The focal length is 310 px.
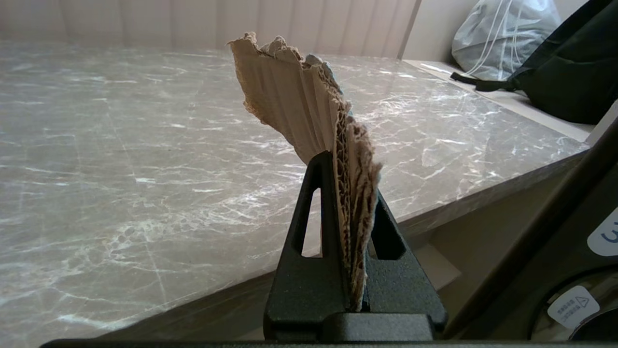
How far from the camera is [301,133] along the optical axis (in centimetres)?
14.2

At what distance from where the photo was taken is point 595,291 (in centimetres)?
61.8

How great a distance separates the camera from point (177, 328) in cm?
19.4

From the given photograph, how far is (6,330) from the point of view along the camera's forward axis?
0.153 m

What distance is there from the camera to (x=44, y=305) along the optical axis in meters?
0.166

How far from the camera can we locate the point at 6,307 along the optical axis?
0.162 meters

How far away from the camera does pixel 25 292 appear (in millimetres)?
170

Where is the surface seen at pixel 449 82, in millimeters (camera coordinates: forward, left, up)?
(854, -381, 260)

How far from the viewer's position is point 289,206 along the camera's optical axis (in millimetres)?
281

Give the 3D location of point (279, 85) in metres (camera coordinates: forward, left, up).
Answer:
(0.140, 0.014, 0.041)

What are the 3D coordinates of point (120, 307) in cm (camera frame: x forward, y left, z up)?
(17.4, 10.6, -7.3)

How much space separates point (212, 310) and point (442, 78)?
89.3cm

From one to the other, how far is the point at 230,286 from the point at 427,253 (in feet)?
2.785

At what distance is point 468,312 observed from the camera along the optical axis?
912 millimetres
